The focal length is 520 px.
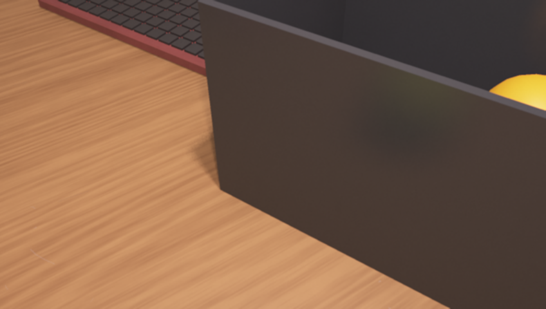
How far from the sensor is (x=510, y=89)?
0.356m

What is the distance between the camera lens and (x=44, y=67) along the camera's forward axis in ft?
1.860

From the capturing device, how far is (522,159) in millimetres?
253

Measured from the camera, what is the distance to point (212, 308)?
0.355 m

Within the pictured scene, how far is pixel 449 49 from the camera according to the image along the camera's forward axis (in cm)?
45.6

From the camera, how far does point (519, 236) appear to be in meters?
0.282

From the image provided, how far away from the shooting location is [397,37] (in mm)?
478

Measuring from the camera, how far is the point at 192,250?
39.1 cm

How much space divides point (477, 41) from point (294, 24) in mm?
156

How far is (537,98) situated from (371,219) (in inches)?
5.31

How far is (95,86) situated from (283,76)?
29.8 centimetres

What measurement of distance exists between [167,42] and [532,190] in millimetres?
420

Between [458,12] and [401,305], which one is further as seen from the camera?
[458,12]

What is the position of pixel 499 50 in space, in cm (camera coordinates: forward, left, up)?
(43.1, -18.7, 8.6)

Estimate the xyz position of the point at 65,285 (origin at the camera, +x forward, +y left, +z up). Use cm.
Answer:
(37.0, 14.7, -9.3)

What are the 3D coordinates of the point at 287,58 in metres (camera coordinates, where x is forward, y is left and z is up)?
(0.302, -0.008, 0.056)

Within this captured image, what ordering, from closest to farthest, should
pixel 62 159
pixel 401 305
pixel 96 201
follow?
pixel 401 305 < pixel 96 201 < pixel 62 159

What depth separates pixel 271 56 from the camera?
1.014 feet

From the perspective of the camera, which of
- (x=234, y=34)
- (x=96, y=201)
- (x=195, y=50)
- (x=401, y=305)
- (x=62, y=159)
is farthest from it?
(x=195, y=50)

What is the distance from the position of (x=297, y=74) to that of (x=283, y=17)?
11.2 cm

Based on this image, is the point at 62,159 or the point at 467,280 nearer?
the point at 467,280

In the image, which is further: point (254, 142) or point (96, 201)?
point (96, 201)

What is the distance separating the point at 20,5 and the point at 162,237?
17.45 inches
